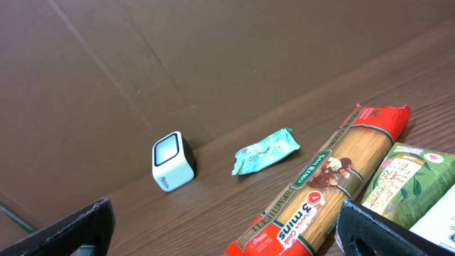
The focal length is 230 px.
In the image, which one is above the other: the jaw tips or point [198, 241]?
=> The jaw tips appear above point [198, 241] in the image.
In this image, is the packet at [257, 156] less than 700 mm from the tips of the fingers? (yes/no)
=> Yes.
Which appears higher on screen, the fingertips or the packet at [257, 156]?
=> The packet at [257, 156] is higher in the picture.
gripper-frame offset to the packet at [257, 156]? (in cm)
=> Using the gripper's own axes, the move from the fingertips to the packet at [257, 156] is 5.8 cm to the right, 16.1 cm down and 30.3 cm forward.
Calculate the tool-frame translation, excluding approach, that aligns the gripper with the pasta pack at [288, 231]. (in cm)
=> The gripper should go 6.9 cm to the right and 14.0 cm down.
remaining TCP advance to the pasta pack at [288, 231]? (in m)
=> 0.113 m forward.
